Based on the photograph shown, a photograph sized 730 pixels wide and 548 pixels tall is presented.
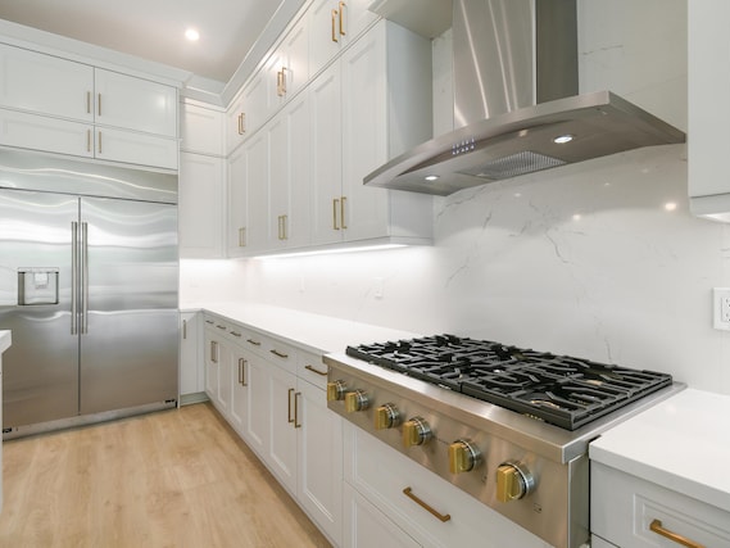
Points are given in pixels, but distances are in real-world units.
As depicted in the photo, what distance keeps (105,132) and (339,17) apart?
86.0 inches

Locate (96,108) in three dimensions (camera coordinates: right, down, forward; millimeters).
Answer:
(-2128, -1311, 2971)

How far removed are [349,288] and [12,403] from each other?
2581 mm

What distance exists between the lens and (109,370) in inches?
118

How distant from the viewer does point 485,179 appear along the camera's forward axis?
1.63 m

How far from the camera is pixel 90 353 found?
9.57ft

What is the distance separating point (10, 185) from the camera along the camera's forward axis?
262cm

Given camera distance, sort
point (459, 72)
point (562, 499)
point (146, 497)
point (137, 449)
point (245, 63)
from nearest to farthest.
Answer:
1. point (562, 499)
2. point (459, 72)
3. point (146, 497)
4. point (137, 449)
5. point (245, 63)

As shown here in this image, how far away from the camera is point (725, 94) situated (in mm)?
851

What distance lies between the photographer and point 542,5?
1.34 metres

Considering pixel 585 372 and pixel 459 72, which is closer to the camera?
pixel 585 372

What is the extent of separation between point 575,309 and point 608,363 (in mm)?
205

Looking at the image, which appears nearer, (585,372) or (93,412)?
(585,372)

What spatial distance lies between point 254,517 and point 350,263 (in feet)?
4.91

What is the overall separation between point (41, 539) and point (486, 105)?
8.87ft

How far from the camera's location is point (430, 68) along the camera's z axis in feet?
6.32

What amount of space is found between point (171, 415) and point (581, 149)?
344cm

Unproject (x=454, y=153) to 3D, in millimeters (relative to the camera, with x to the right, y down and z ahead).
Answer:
(294, -398, 1292)

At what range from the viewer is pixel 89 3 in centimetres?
279

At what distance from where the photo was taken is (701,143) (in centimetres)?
88

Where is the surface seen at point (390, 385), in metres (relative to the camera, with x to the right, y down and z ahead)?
(0.08, 0.35, 1.21)

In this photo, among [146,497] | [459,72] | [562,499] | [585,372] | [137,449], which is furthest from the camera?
[137,449]

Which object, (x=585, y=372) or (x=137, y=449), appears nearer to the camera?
(x=585, y=372)
